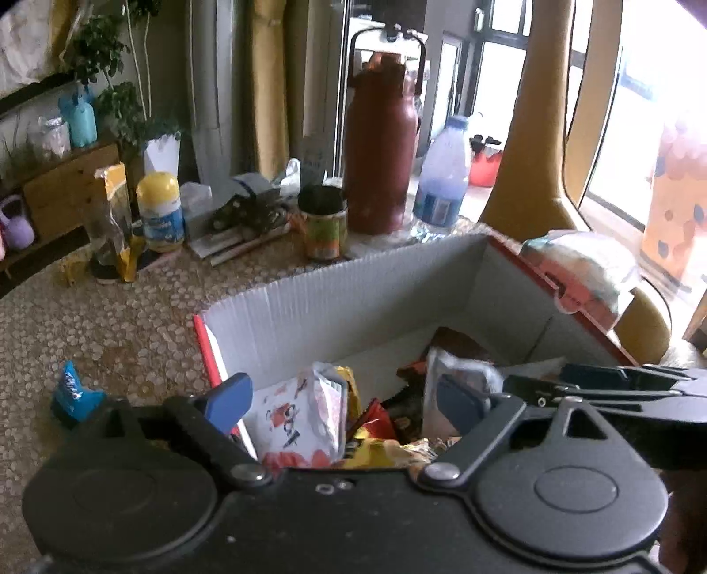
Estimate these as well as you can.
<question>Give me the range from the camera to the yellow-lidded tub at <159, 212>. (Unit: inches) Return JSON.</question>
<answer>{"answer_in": 14.7}</answer>
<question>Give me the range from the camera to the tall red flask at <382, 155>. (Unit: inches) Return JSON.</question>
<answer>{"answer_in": 16.1}</answer>
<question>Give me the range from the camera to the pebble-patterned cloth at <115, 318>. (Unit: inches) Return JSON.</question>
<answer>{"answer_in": 12.9}</answer>
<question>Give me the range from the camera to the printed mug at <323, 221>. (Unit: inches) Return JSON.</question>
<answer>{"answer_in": 15.1}</answer>
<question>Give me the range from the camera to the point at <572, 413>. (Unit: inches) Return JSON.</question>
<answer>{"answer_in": 3.1}</answer>
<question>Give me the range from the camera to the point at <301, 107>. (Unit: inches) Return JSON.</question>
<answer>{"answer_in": 52.2}</answer>
